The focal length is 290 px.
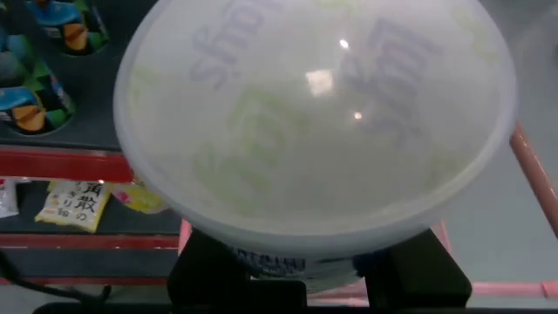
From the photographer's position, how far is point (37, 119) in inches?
11.19

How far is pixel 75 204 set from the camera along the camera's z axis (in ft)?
2.12

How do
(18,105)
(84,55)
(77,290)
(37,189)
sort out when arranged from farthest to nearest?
(77,290), (37,189), (84,55), (18,105)

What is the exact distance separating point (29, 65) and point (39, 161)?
0.346ft

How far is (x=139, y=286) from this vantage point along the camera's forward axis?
101.9cm

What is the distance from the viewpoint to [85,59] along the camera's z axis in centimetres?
36.1

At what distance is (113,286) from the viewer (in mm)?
1010

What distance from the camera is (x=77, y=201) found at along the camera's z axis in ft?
2.13

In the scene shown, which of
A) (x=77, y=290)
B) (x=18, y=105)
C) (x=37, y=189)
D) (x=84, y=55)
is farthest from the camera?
(x=77, y=290)

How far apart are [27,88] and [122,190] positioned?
39.6 cm

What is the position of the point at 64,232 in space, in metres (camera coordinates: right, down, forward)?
(-0.482, 0.164, 0.644)

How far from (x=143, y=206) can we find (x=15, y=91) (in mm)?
447

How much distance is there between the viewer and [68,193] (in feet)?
2.14

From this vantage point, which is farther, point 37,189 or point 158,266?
point 158,266

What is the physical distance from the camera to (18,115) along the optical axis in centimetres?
27.0

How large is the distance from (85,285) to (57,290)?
3.15 inches

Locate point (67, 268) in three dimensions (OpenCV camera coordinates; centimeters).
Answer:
(-70.5, 36.2, 95.5)

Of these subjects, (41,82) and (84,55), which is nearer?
(41,82)

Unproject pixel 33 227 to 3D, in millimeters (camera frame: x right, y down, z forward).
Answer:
(-545, 150, 636)

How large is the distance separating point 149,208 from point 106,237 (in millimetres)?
113

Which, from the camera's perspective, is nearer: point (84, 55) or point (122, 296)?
point (84, 55)

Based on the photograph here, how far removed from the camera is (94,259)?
0.97 meters

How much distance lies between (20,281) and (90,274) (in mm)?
202
